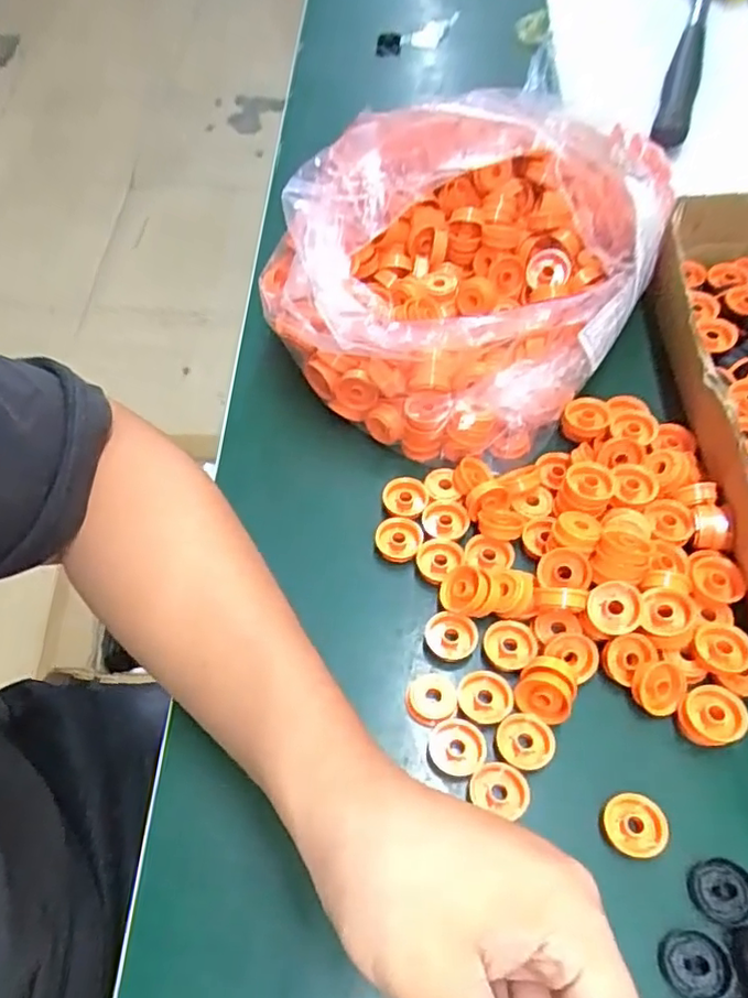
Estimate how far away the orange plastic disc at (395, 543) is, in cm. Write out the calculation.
Opposite edges: (374, 540), (422, 540)
True span ≈ 2.7 cm
Span in the image = 422 - 374 = 48 px
Focal length ≈ 660 px
Distance from the camera = focal length × true span / span in the image = 660 × 2.7 / 48 = 37.1 cm
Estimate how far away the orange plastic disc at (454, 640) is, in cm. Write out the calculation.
Opposite edges: (423, 637), (478, 637)
True span ≈ 2.8 cm
Span in the image = 478 - 423 = 55 px
Distance from the camera = focal length × true span / span in the image = 660 × 2.8 / 55 = 33.6 cm
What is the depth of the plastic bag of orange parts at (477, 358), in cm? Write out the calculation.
Opposite edges: (259, 277), (651, 277)
True span ≈ 24.9 cm
Span in the image = 651 - 259 = 392 px
Distance from the camera = focal length × true span / span in the image = 660 × 24.9 / 392 = 41.9 cm
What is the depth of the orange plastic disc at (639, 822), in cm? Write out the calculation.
Opposite edges: (600, 827), (669, 827)
True span ≈ 3.0 cm
Span in the image = 669 - 600 = 69 px
Distance from the camera = focal length × true span / span in the image = 660 × 3.0 / 69 = 28.7 cm
